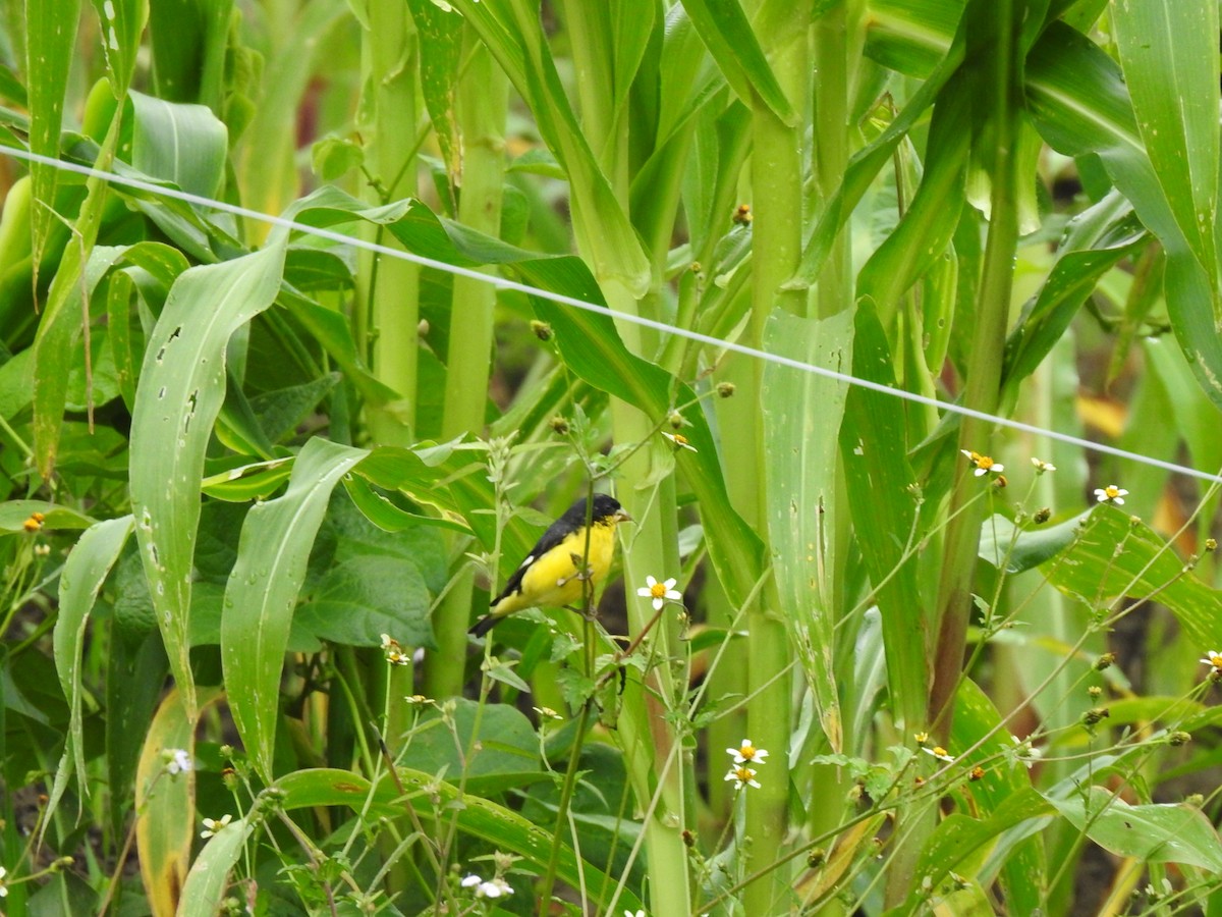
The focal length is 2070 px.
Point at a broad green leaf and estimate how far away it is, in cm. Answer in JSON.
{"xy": [185, 427], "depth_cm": 115.2}
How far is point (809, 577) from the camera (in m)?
1.140
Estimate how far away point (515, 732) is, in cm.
149.5
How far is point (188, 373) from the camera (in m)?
1.176
